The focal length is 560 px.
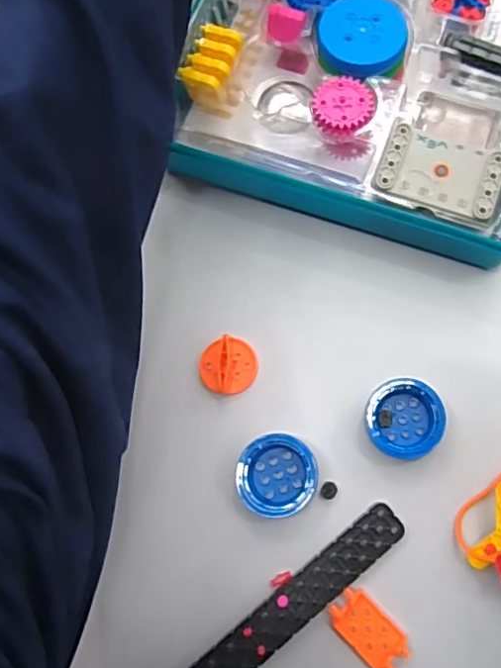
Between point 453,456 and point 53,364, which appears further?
point 453,456

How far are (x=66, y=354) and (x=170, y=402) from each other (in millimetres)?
137

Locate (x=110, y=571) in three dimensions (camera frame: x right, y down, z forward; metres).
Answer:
(-0.083, 0.144, 0.358)

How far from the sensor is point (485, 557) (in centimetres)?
30.9

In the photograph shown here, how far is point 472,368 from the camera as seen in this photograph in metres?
0.35

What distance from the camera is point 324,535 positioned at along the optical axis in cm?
33.7

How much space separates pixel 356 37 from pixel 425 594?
36.0 cm

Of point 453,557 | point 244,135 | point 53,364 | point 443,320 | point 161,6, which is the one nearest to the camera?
point 53,364

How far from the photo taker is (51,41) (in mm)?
245

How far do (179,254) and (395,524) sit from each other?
226 millimetres

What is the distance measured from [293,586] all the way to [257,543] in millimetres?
33

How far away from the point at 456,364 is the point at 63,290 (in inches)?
9.54

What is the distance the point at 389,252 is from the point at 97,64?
0.21 m

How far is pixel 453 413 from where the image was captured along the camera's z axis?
13.66 inches

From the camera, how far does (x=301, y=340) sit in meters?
0.37

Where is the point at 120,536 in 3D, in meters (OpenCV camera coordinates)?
(-0.077, 0.124, 0.359)

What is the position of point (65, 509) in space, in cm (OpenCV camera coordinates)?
(-7.3, 7.0, 23.9)

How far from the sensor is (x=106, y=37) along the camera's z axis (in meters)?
0.26

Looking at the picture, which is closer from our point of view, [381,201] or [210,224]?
[381,201]

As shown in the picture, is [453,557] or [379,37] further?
[379,37]

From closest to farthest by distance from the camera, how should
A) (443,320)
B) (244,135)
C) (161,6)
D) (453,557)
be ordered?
1. (161,6)
2. (453,557)
3. (443,320)
4. (244,135)

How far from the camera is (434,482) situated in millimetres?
336

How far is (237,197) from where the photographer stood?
1.291 ft
